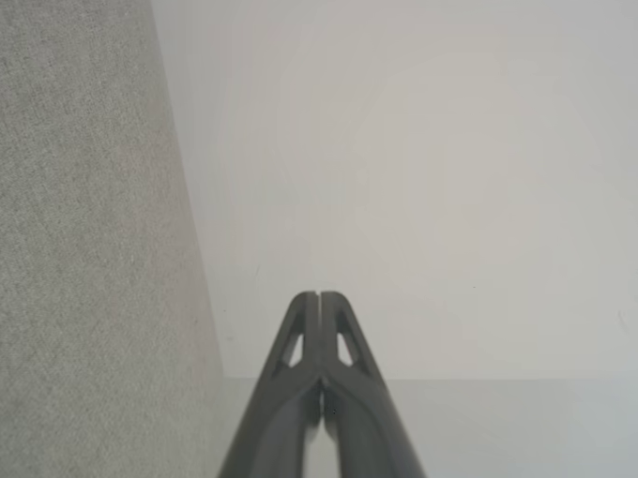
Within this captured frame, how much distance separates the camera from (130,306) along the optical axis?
290mm

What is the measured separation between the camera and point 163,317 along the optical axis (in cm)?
34.7

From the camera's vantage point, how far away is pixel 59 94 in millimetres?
222

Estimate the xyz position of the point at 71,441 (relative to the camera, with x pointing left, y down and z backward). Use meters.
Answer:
(0.120, 0.099, -0.218)

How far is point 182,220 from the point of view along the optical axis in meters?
0.406

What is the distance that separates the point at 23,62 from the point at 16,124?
0.028 metres

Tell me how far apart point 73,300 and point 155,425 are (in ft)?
0.455

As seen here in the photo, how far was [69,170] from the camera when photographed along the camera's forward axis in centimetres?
22.8

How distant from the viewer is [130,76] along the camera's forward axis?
1.021ft

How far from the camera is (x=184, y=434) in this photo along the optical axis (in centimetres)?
38.0

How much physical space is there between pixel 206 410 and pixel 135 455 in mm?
171

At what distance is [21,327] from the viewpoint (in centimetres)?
18.9

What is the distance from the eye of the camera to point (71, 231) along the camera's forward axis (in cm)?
22.6

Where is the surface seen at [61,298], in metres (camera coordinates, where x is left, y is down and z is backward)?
(0.121, 0.028, -0.216)

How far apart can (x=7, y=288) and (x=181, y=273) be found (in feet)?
0.717

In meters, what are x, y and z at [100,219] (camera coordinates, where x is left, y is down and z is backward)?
(0.121, -0.011, -0.258)
